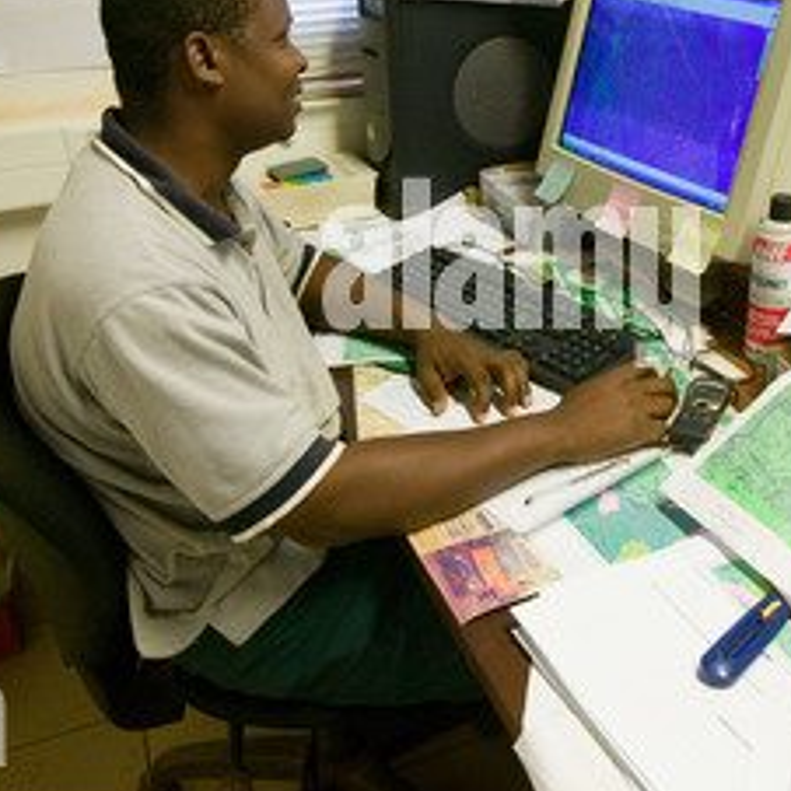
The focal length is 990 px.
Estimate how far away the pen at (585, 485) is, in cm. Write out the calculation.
Edges: (506, 525), (653, 449)
Actual size across the view ≈ 16.7 cm
Size in pixels = sqrt((653 - 506)^2 + (525 - 449)^2) = 165 px
Distance from the camera = focal length * actual size / size in pixels = 990 * 16.7 / 165 = 100.2 cm
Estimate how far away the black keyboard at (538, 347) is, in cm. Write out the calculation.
Edges: (410, 259), (608, 369)
Actual size across the view ≈ 31.3 cm
Size in pixels = sqrt((608 - 410)^2 + (369 - 259)^2) = 227 px
Distance from the camera = focal length * actual size / size in pixels = 990 * 31.3 / 227 = 136.5 cm
